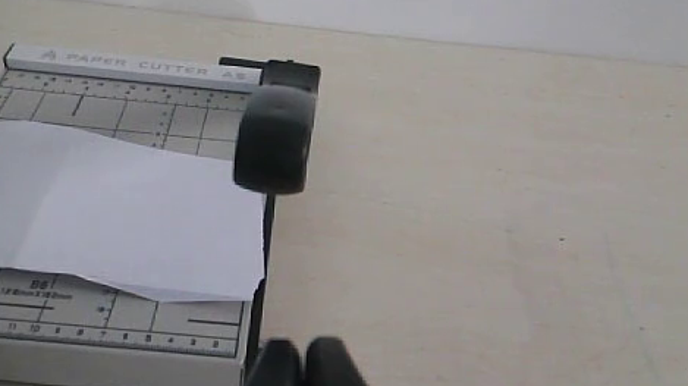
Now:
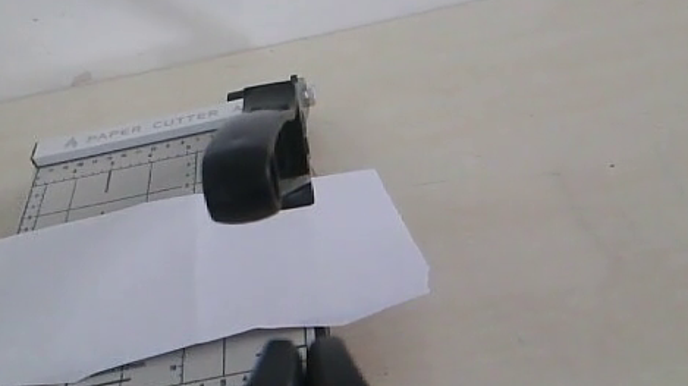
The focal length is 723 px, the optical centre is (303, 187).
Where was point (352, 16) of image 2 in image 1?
[358, 22]
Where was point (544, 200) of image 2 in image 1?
[493, 252]
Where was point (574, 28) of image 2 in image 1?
[560, 101]
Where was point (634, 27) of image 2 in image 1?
[614, 117]
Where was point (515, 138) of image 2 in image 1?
[481, 186]
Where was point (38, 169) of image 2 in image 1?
[8, 71]
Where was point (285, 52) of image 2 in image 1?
[284, 34]
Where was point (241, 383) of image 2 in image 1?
[166, 346]
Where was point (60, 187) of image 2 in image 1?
[27, 95]
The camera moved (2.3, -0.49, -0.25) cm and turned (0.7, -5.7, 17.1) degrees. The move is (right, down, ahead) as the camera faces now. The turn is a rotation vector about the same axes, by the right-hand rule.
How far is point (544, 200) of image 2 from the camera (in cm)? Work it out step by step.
In image 1: (493, 252)
Lens distortion: small
Corrected for the turn = (493, 252) rotated by (-0.7, 5.7, -17.1) degrees = (584, 191)
Disparity in x = 584 - 544 = 40 px
Pixels from centre = 584 - 303 = 281 px
Depth = (focal length * move right - pixels from centre * move ahead) / disparity = (723 * 2.3 - 281 * (-0.25)) / 40 = (1662.9 - (-70.25)) / 40 = 1733.15 / 40 = 43.3 cm
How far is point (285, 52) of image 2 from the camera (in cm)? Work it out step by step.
In image 1: (284, 34)
Lens distortion: small
Corrected for the turn = (284, 34) rotated by (-0.7, 5.7, -17.1) degrees = (312, 45)
Disparity in x = 312 - 285 = 27 px
Pixels from centre = 312 - 303 = 9 px
Depth = (focal length * move right - pixels from centre * move ahead) / disparity = (723 * 2.3 - 9 * (-0.25)) / 27 = (1662.9 - (-2.25)) / 27 = 1665.15 / 27 = 61.7 cm
